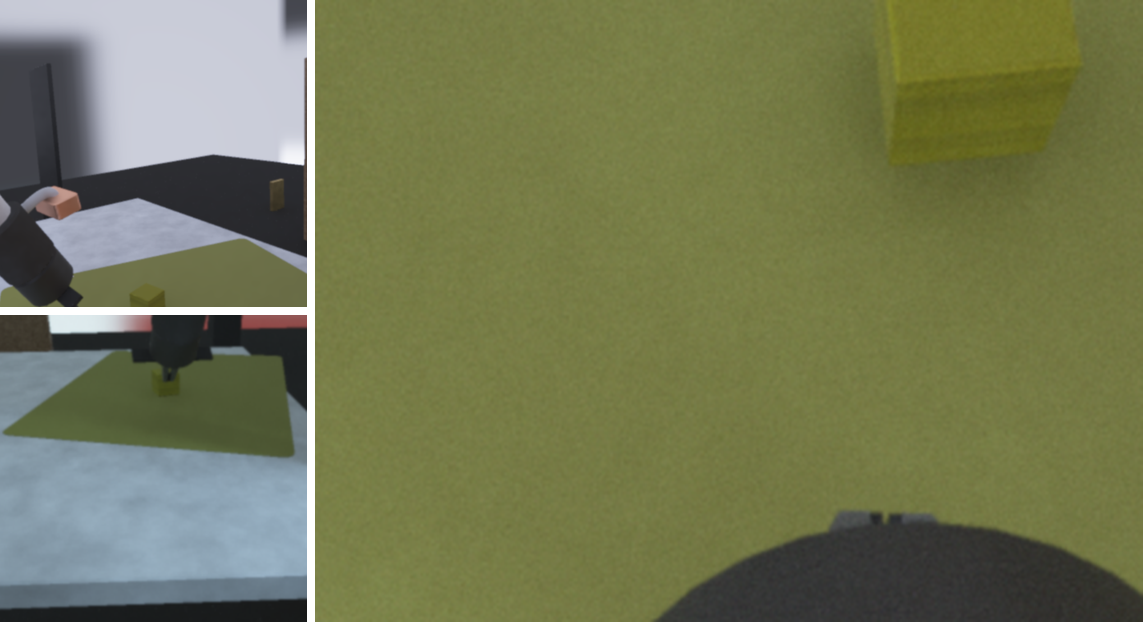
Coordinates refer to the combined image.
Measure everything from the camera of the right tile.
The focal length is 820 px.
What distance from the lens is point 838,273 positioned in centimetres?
20.6

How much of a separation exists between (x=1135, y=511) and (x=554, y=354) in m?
0.14

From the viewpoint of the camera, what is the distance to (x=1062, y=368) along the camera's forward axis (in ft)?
0.62

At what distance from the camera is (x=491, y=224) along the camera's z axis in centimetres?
22.3

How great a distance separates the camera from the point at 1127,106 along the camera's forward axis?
208 mm

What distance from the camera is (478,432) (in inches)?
8.13

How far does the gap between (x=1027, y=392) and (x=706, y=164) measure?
100mm

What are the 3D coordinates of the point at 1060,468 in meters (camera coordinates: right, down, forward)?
(0.078, 0.037, 0.183)

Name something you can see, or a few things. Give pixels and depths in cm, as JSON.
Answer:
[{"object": "cube", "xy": [973, 37], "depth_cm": 17.6}]

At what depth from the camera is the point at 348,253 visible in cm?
22.6

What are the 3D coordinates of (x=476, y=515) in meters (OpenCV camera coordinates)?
(-0.060, 0.049, 0.200)

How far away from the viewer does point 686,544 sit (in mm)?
191

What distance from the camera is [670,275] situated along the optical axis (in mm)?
212
